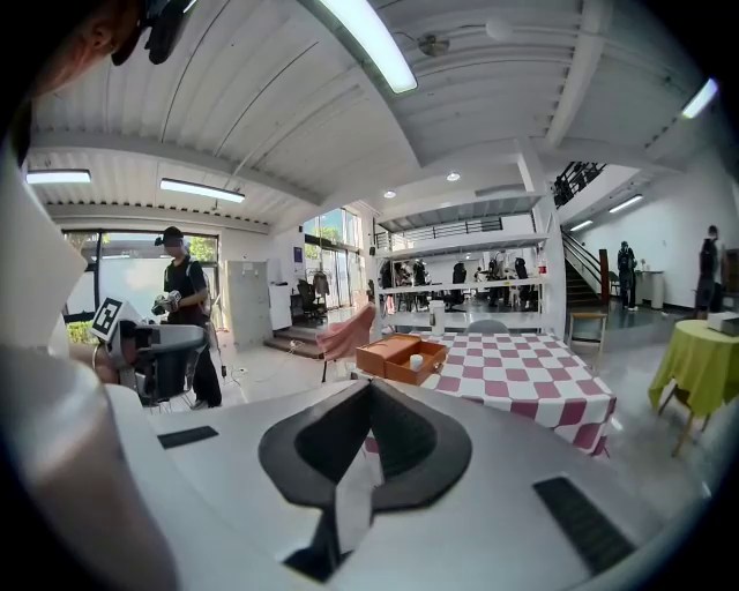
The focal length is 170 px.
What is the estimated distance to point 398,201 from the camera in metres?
7.648

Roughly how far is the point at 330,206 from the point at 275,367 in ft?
9.923

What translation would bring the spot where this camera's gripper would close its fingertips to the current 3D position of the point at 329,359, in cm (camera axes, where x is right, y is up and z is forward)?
(-49.7, -75.1, 194.3)

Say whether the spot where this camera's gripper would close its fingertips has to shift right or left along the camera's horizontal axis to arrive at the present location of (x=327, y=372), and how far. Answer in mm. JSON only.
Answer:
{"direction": "left", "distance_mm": 616}

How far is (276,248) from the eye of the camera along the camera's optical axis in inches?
177.12

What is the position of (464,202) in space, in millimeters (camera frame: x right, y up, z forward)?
(970, 949, 1547)

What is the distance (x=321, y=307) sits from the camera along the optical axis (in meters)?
5.314

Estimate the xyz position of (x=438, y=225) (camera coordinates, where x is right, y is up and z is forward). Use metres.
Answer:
(0.965, 0.984, 2.301)

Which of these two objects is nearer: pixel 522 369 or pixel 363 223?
pixel 522 369

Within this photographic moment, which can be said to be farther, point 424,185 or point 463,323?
point 424,185

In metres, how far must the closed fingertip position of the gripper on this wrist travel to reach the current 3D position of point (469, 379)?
0.516

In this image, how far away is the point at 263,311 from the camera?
3.678m

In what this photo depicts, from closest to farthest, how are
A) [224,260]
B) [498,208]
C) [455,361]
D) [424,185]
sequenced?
[455,361] → [498,208] → [224,260] → [424,185]

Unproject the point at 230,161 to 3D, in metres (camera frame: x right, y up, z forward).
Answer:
(-1.904, 1.818, 1.628)

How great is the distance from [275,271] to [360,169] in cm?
320.1

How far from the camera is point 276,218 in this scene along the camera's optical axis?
385.6 cm

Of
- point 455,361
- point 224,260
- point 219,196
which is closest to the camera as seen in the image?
point 455,361

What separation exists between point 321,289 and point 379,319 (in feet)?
13.257

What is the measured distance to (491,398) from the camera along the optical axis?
13.90 inches

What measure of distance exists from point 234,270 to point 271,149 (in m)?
2.534

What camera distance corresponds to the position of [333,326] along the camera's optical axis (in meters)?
2.485

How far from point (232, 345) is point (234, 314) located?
0.683 meters

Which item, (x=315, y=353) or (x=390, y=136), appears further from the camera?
(x=315, y=353)

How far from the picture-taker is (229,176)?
1717mm

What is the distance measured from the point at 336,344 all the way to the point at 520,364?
1798 mm

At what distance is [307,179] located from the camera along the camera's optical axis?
249.9 cm

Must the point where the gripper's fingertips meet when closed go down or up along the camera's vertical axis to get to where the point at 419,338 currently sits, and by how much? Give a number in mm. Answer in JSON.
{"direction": "down", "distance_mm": 135}
